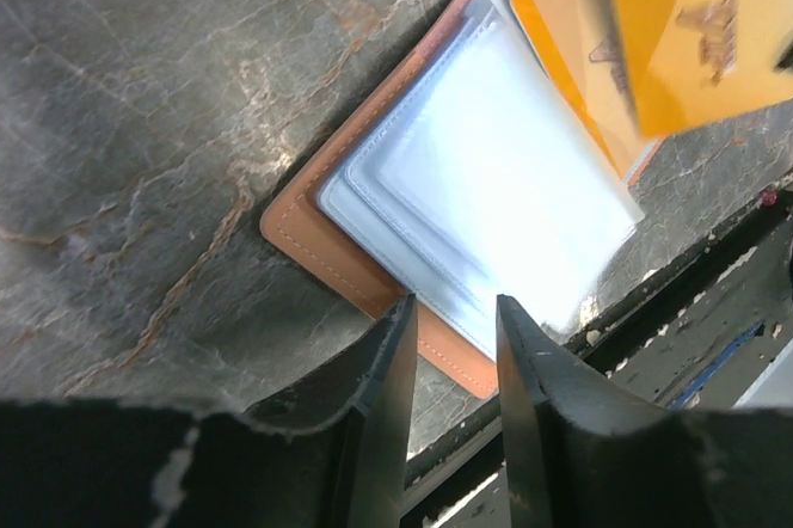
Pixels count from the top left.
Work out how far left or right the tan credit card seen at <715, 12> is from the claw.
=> 7.8 centimetres to the right.
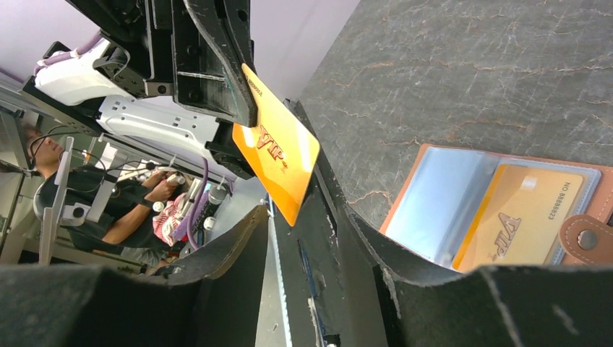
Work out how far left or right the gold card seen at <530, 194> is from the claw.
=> 14.9 centimetres to the right.
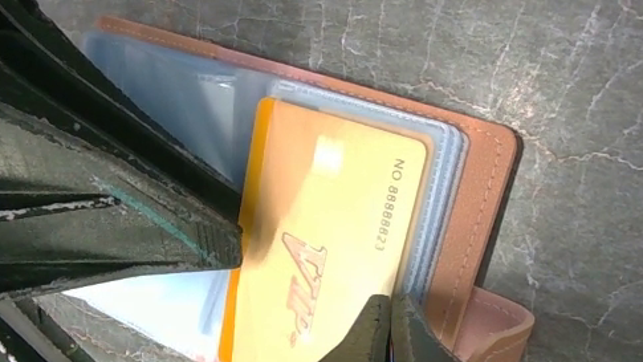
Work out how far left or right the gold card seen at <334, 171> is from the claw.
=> 1.6 centimetres to the left.
